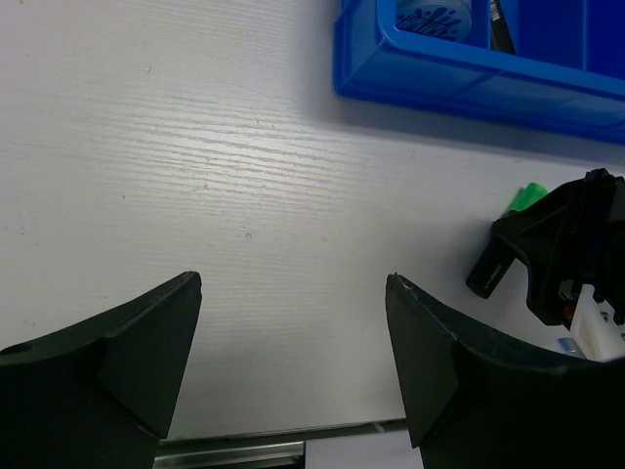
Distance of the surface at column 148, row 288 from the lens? ~9.5in
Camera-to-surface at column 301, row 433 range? ~10.6in
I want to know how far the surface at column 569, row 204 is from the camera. ~8.8in
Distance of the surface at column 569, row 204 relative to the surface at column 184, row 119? ~9.6in
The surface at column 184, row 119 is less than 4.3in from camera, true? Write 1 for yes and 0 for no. 0
